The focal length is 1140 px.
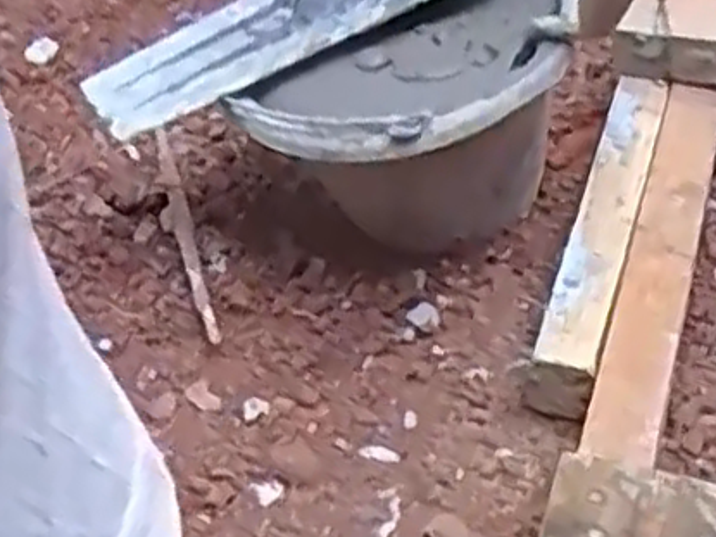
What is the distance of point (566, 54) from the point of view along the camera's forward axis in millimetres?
737

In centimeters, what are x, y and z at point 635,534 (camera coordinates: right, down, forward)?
(13.4, 12.8, 54.5)

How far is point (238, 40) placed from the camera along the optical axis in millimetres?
819

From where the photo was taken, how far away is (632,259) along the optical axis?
73.6 cm

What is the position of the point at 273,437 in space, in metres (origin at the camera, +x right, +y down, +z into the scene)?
(-0.055, 0.110, 0.754)

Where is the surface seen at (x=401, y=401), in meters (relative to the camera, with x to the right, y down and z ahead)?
(0.029, 0.089, 0.771)

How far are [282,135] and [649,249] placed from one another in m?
0.26

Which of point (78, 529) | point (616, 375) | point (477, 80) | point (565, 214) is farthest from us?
point (565, 214)

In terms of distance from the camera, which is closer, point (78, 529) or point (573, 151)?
point (78, 529)

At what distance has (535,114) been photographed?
824 millimetres

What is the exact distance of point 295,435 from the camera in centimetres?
75.3

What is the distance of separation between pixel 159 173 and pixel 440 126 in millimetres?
326

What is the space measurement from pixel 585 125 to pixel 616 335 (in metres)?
0.28

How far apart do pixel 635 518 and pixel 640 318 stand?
0.576 feet

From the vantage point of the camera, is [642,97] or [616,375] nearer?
[616,375]

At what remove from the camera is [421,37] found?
804 millimetres

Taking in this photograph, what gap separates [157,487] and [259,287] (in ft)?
1.76

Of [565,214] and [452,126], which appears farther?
[565,214]

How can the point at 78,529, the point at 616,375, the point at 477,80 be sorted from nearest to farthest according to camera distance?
the point at 78,529, the point at 616,375, the point at 477,80

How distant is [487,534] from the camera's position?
68.4 centimetres

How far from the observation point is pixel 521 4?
32.45 inches

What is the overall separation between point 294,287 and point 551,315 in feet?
0.71

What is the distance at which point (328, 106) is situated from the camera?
74.9 centimetres
